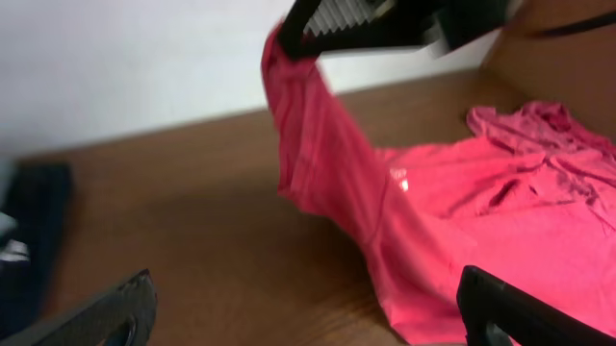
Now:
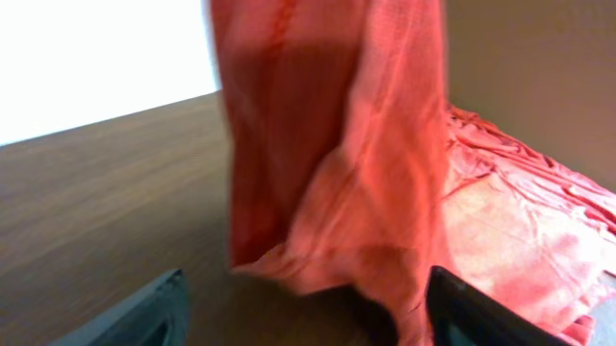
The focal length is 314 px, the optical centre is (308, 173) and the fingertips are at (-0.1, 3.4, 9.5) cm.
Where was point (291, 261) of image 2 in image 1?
[293, 192]
